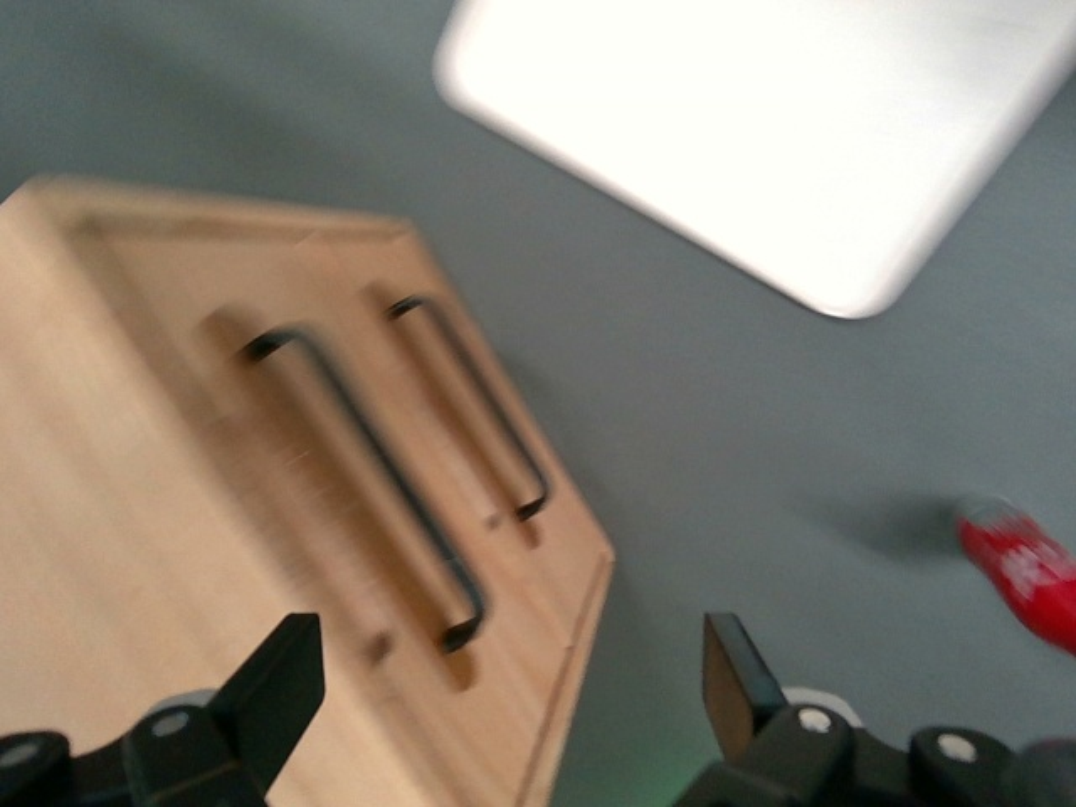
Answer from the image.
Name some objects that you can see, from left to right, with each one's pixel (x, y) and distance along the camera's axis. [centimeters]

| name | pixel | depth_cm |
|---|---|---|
| wooden cabinet | [222, 419] | 25.6 |
| white tray | [824, 150] | 46.3 |
| red bottle | [1033, 574] | 42.5 |

